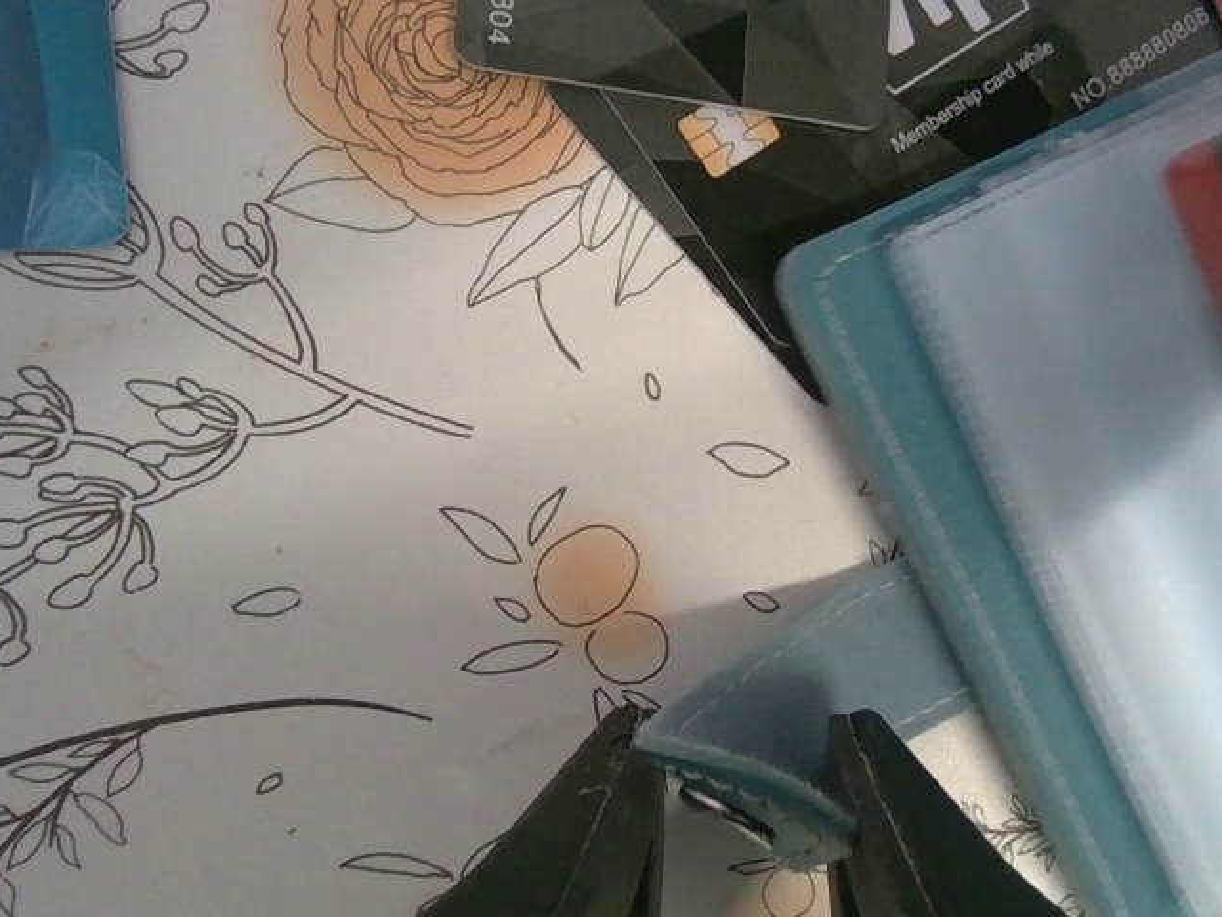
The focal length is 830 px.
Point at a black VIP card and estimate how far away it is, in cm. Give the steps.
Pixel: (779, 58)
Endpoints: (476, 64), (886, 64)
Size in the image = 886 - 476 = 410 px
Real size ≈ 5.2 cm
Depth = focal length * real size / size in the image = 830 * 5.2 / 410 = 10.5 cm
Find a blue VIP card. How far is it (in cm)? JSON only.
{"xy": [21, 170], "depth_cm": 8.8}
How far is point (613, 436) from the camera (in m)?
0.100
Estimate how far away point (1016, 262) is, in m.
0.099
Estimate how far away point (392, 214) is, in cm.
9.6
